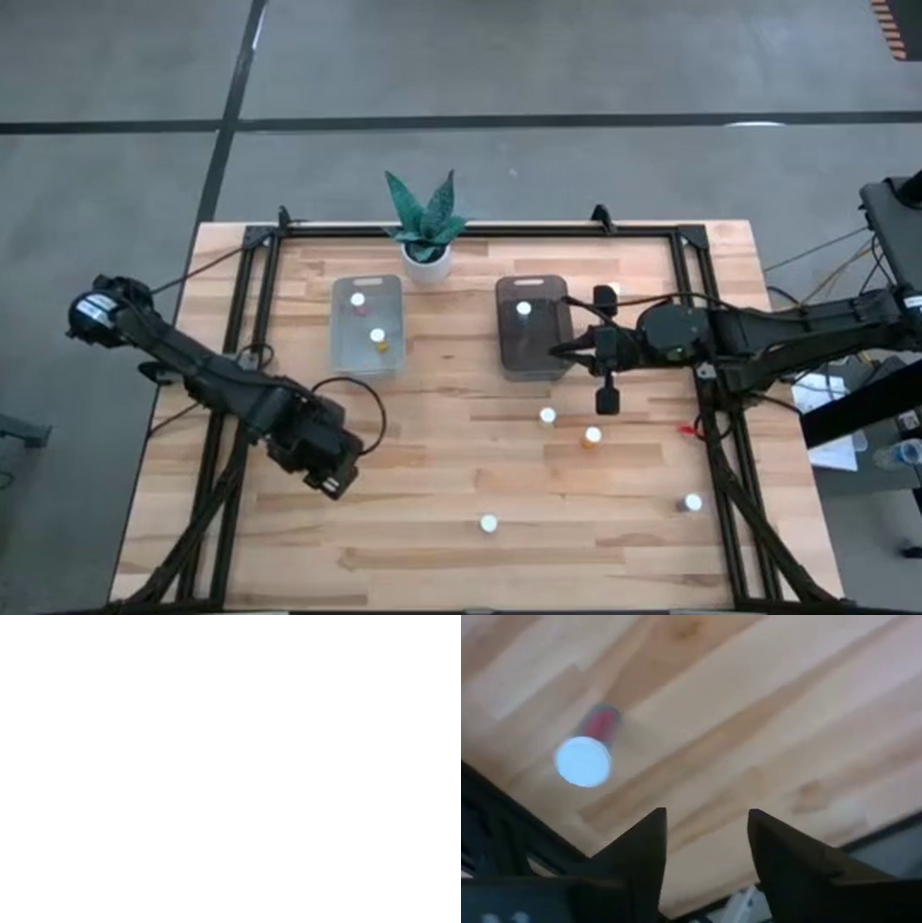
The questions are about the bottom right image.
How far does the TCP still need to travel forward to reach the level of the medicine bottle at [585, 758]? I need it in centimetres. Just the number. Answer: 4.5
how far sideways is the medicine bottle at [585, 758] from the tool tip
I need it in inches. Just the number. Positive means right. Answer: -2.5
